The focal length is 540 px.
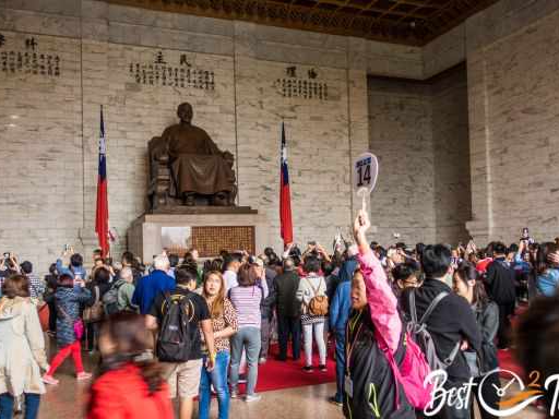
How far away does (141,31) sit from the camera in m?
13.5

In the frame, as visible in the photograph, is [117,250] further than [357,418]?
Yes

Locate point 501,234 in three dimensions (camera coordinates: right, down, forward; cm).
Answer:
(570, 63, 1380)

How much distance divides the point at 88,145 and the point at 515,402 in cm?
1269

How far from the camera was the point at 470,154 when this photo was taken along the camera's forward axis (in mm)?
15370

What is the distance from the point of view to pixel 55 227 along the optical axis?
41.1 feet

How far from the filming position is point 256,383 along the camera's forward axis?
519 centimetres

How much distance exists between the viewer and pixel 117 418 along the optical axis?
182 centimetres

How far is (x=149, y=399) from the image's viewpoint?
1882mm

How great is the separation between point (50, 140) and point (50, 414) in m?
9.31

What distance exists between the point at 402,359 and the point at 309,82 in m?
13.7

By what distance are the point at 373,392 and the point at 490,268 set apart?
421 cm

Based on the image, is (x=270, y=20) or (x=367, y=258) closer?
(x=367, y=258)

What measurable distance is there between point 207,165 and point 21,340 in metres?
7.98

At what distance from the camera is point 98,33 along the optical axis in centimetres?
1306

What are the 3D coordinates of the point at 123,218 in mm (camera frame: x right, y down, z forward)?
(-3811, 227, 13242)

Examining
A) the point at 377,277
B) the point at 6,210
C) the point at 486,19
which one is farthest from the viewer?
the point at 486,19

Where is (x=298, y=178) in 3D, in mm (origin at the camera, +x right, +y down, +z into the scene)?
(532, -865, 14981)

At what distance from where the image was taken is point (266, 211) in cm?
1435

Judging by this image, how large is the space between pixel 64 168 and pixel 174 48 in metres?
4.10

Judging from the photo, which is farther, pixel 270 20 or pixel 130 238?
pixel 270 20

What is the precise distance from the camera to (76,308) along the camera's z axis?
578 centimetres

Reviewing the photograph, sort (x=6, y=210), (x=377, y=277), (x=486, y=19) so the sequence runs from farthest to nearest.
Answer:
(x=486, y=19)
(x=6, y=210)
(x=377, y=277)
